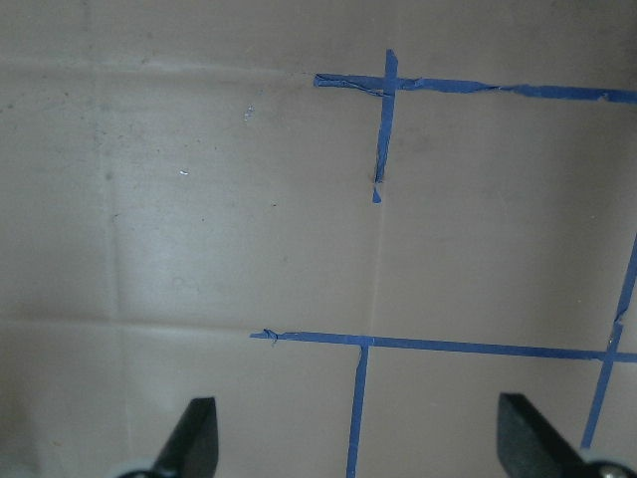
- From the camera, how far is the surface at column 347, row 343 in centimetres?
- 46.0 cm.
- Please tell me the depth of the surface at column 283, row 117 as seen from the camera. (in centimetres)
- 40.0 cm.
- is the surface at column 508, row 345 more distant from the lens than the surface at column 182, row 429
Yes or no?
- Yes.
